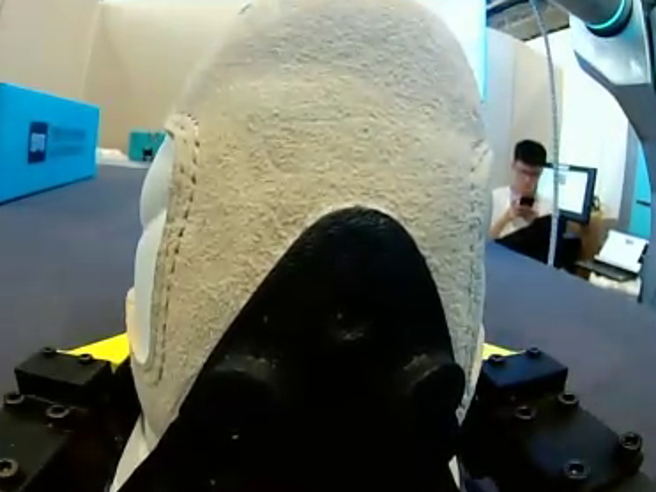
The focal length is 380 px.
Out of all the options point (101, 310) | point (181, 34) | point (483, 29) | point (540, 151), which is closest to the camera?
point (101, 310)

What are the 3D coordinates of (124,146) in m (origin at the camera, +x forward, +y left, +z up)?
(2.246, 1.404, 0.660)

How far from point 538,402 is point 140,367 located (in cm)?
8.8

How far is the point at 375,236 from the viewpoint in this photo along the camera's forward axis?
63mm

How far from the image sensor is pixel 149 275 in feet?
0.223

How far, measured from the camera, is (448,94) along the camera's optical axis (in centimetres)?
7.1

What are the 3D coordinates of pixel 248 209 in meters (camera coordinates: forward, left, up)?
(0.065, 0.014, 0.006)

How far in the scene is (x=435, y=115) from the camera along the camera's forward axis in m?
0.070

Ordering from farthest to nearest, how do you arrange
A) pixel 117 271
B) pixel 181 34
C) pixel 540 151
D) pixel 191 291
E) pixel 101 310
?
pixel 181 34, pixel 540 151, pixel 117 271, pixel 101 310, pixel 191 291

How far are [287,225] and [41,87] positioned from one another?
2.832 m

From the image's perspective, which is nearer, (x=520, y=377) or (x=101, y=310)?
(x=520, y=377)

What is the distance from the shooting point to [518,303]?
0.876 ft

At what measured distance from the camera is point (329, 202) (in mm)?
65

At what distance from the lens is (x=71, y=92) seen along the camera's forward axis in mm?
2067

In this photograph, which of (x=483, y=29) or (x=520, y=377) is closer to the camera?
(x=520, y=377)

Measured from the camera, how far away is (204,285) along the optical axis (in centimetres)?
6.5

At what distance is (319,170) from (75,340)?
5.61 inches

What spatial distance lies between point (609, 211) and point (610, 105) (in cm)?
83.7

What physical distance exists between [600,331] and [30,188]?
62.1 cm

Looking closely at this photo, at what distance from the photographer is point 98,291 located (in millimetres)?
189

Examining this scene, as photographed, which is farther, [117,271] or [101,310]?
[117,271]

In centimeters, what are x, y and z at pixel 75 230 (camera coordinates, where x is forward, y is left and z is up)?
(28.5, 22.8, 0.6)

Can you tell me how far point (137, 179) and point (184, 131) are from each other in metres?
0.706
